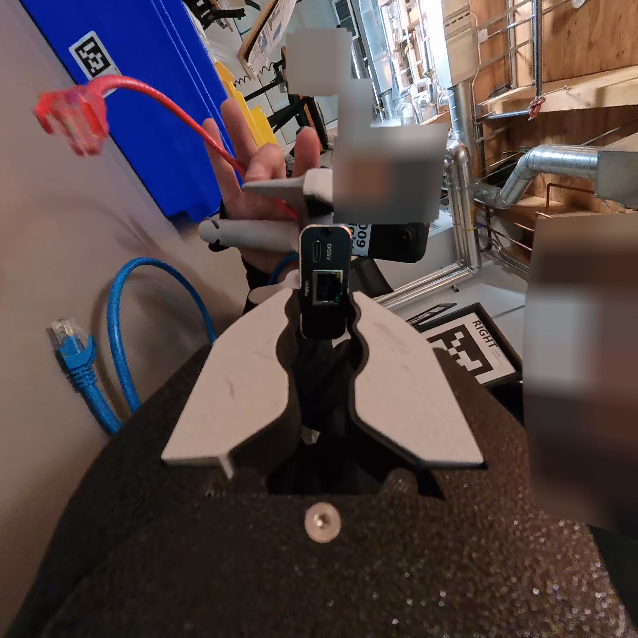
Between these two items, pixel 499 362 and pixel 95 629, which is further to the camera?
pixel 499 362

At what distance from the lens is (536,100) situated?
2399 mm

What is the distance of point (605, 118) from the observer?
250.4 cm

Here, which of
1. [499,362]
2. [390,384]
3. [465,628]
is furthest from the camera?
[499,362]

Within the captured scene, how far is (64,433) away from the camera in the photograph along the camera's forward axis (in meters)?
0.15

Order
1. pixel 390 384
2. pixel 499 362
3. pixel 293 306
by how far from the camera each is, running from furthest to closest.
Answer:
pixel 499 362, pixel 293 306, pixel 390 384

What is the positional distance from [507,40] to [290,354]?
4.74m

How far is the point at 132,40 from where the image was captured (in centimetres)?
26.3

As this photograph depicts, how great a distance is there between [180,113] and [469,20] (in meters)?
4.00

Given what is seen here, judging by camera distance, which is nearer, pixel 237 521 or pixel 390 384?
pixel 237 521

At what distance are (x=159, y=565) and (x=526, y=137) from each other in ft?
15.53

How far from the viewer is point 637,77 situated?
1975 millimetres

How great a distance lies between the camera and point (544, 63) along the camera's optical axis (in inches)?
113.01

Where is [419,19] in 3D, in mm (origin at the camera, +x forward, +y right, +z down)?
(3877, 1339, -3943)

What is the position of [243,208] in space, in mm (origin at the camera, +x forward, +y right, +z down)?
(239, -60, -88)

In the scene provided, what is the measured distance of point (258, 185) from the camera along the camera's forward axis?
0.18 metres

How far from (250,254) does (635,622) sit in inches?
16.64

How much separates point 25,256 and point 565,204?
13.816 feet

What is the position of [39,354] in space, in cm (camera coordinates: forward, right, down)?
(15.9, -14.6, 1.9)

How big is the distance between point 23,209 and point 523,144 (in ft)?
15.57

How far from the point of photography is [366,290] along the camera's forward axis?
1.32 metres

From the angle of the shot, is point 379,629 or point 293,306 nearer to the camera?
point 379,629

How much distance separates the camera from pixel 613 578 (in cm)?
24.3
